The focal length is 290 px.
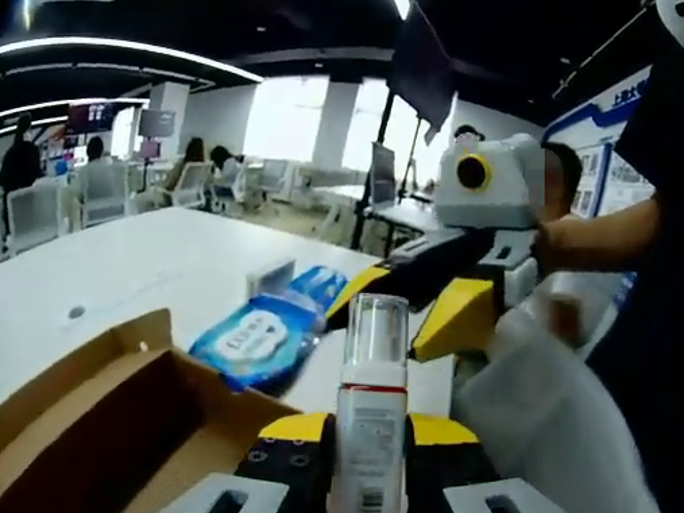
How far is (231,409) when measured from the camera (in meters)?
0.216

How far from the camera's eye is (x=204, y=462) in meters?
0.197

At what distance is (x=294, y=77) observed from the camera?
4.379 m

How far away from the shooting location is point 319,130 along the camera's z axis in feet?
14.829

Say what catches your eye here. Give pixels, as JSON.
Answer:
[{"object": "open shoe box", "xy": [99, 434]}, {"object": "clear-capped bottle", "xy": [368, 447]}]

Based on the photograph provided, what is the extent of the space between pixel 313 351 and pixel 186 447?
0.231 meters

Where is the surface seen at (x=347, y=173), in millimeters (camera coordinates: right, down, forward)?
(71, -1344, 4519)

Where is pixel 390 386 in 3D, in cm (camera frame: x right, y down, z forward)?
(1.8, 4.9, 9.9)

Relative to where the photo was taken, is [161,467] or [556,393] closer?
[161,467]

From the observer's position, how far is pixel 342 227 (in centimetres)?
264.1

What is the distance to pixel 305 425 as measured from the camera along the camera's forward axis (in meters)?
0.088

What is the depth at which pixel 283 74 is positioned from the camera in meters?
4.386

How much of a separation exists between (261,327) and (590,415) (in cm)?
39.6

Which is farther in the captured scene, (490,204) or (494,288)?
(490,204)

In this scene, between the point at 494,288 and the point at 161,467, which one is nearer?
the point at 494,288

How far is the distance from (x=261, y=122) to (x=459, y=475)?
18.214ft

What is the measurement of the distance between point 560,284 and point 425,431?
0.800 metres

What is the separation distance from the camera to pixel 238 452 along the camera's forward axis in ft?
0.716
